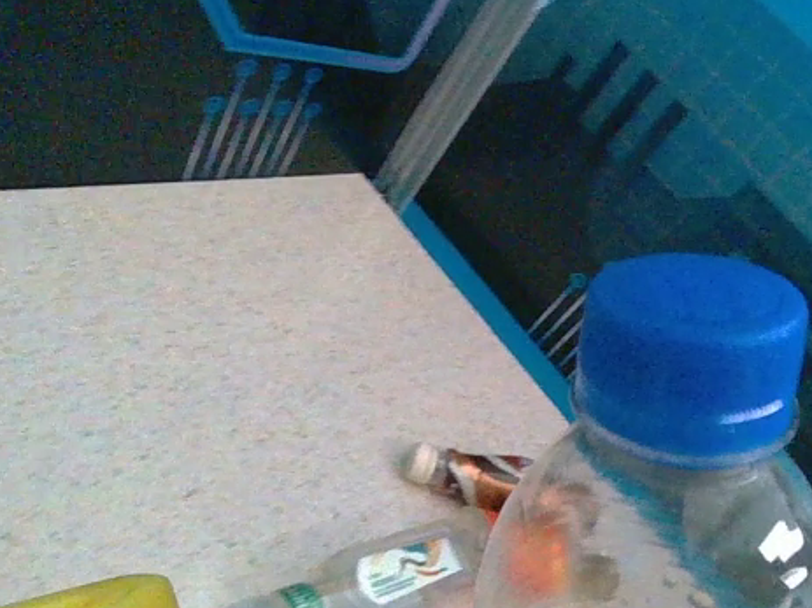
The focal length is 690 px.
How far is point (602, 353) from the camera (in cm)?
9.1
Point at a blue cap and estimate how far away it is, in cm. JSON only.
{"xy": [690, 339], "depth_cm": 8.4}
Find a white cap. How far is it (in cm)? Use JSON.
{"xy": [421, 461], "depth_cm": 55.0}
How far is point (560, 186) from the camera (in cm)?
75.4
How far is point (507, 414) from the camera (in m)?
0.696
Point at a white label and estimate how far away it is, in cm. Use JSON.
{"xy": [393, 573], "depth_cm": 43.2}
